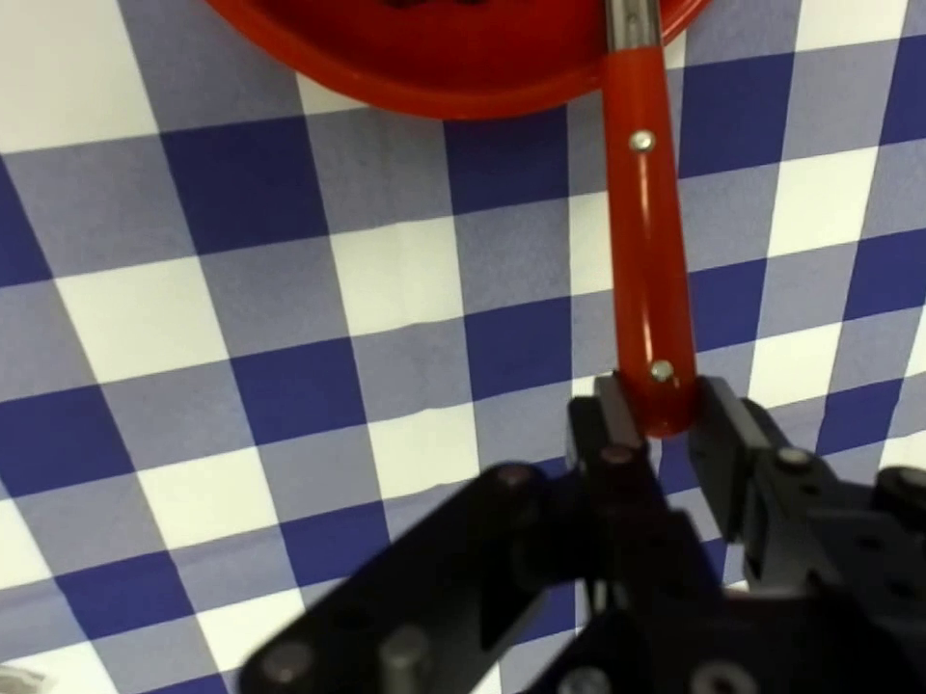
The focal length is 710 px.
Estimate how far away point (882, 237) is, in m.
0.30
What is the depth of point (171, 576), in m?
0.29
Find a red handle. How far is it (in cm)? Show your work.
Position in the image: (646, 229)
Opposite edges: (635, 48), (661, 436)
Span in the image = √((661 - 635)² + (436 - 48)²) = 389 px
Physical span ≈ 8.8 cm
Distance = focal length × physical span / span in the image = 710 × 8.8 / 389 = 16.1 cm
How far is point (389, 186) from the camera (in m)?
0.24
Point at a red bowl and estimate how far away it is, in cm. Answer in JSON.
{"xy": [436, 59], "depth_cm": 20.2}
